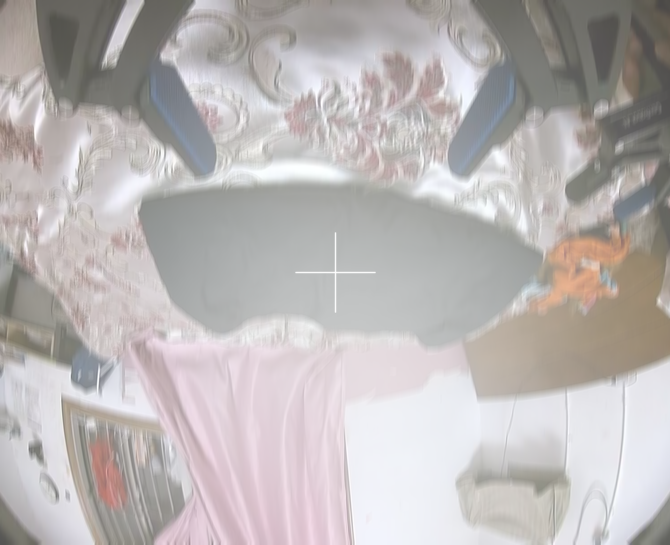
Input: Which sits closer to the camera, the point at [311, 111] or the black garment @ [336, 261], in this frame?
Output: the point at [311, 111]
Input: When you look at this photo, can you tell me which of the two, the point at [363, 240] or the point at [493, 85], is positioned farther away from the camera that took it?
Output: the point at [363, 240]
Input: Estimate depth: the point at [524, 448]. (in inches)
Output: around 43.4 inches
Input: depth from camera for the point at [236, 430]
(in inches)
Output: around 44.9 inches
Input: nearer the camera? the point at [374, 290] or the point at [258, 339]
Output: the point at [374, 290]
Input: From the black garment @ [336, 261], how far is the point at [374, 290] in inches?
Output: around 2.8 inches
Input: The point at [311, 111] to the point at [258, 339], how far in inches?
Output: around 41.6 inches
